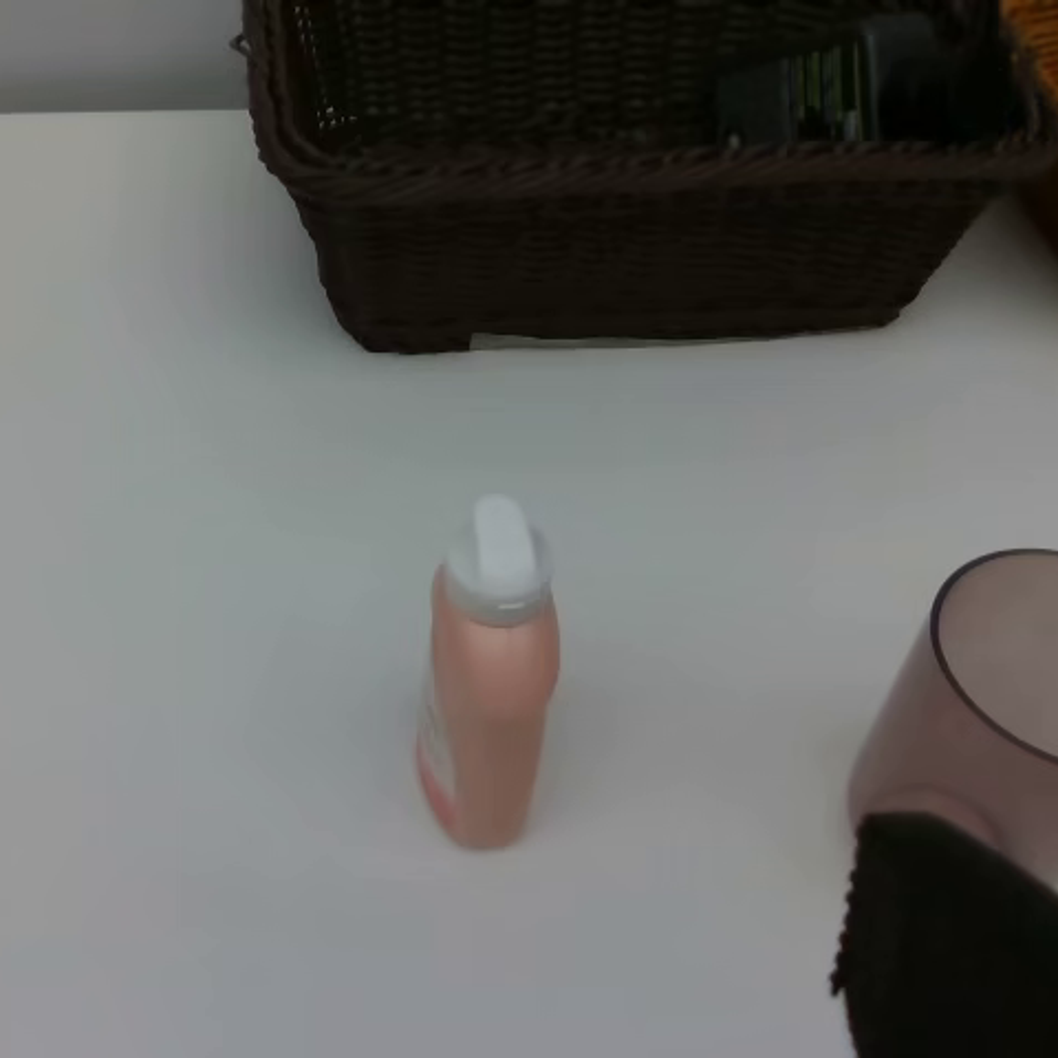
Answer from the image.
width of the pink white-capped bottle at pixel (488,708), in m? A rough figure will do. Roughly 0.04 m
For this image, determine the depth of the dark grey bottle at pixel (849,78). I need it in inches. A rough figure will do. Roughly 19 in
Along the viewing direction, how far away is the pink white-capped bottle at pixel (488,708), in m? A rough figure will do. Roughly 0.35 m
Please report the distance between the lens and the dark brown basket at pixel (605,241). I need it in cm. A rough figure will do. Roughly 48 cm
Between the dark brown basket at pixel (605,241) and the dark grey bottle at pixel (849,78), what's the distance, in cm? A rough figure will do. Roughly 11 cm
